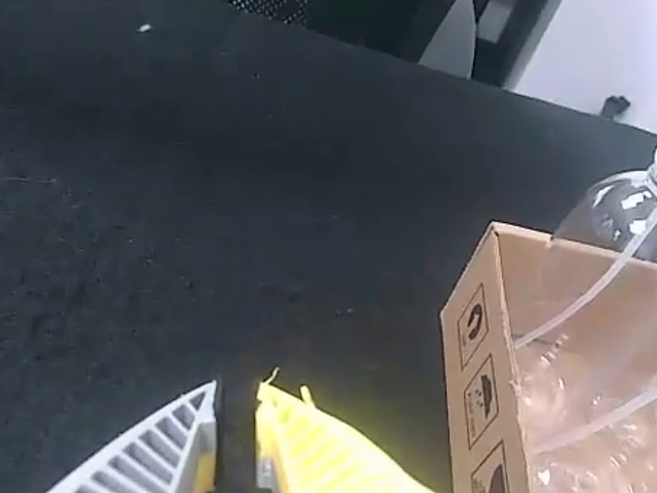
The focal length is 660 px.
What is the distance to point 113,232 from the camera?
258 mm

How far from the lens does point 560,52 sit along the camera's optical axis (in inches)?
68.57

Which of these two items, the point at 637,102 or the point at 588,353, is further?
the point at 637,102

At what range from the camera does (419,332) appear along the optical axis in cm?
26.4

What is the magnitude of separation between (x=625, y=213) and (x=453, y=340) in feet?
0.266

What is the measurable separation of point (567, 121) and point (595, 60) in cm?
144.8

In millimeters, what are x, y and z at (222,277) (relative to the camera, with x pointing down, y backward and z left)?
(12, -257, 42)

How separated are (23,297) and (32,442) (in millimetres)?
56

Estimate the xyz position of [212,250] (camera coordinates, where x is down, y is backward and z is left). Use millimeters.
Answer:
(1, -265, 47)

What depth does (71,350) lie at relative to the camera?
218 millimetres

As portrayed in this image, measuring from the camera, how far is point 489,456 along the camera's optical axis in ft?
0.632

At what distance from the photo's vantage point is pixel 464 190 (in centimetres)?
33.5

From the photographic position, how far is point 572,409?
0.846ft

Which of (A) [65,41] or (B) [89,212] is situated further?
(A) [65,41]

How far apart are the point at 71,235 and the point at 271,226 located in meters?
0.082

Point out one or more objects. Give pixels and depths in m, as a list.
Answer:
- box wall (490, 371): 0.210 m
- bottle (641, 225): 0.195 m

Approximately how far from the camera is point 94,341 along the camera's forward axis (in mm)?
223

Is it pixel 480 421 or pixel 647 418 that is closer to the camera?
pixel 480 421
